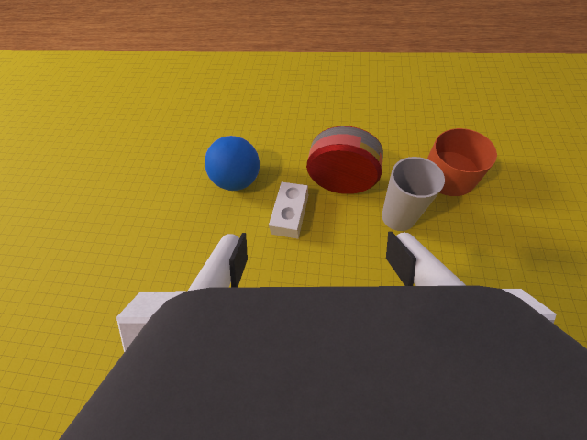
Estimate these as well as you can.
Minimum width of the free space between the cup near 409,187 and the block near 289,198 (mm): 90
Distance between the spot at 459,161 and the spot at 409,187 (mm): 99
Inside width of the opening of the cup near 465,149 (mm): 64
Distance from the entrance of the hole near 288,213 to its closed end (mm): 8
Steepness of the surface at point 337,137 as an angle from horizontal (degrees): 13
